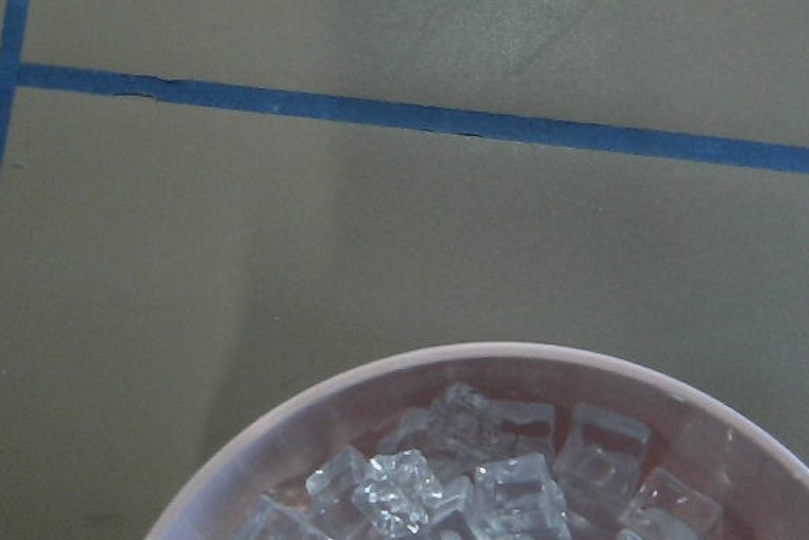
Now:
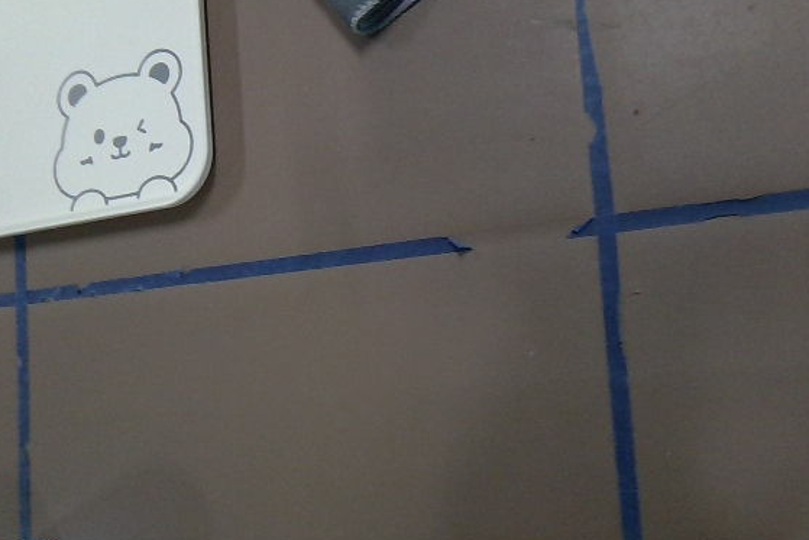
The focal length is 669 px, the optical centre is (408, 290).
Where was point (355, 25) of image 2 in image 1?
out of view
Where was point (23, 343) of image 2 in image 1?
out of view
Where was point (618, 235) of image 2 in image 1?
[17, 89]
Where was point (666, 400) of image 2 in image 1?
[19, 303]
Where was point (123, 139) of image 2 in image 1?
out of view
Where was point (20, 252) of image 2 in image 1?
out of view
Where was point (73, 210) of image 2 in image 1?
out of view
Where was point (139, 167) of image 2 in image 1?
out of view
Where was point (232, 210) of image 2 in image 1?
out of view
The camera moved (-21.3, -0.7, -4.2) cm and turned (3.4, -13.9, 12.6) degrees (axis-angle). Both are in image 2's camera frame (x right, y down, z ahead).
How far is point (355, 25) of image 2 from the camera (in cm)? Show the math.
In image 1: out of view, so can't triangulate
Depth ≈ 38.9 cm
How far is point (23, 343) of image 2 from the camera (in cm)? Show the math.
In image 1: out of view, so can't triangulate
Depth ≈ 46.7 cm
